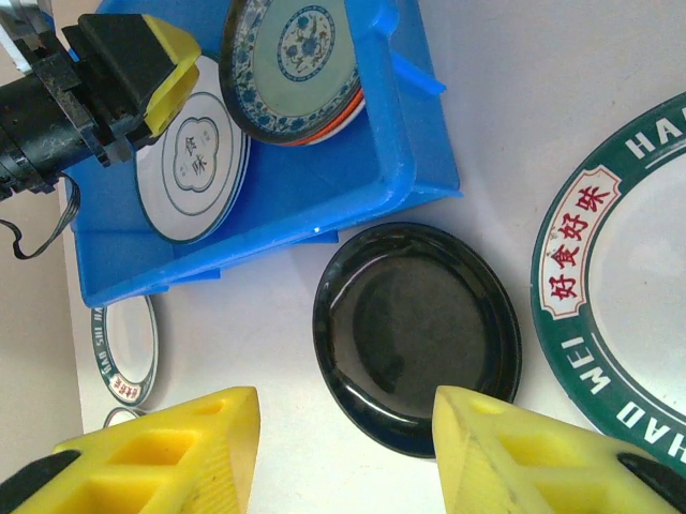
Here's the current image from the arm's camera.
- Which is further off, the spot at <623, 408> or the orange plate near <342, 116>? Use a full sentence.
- Of the spot at <623, 408> and the orange plate near <342, 116>, the one with the larger depth is the orange plate near <342, 116>.
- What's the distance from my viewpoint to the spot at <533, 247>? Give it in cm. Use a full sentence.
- Along the camera's viewing axis, the spot at <533, 247> is 23.3 cm out.
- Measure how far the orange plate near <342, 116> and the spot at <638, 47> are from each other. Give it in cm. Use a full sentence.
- Measured point to point, the orange plate near <342, 116> and the spot at <638, 47> are 16.1 cm apart.
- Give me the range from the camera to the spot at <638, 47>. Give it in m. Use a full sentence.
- The distance between the lens and the spot at <638, 47> is 0.200 m.
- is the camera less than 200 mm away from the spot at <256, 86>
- no
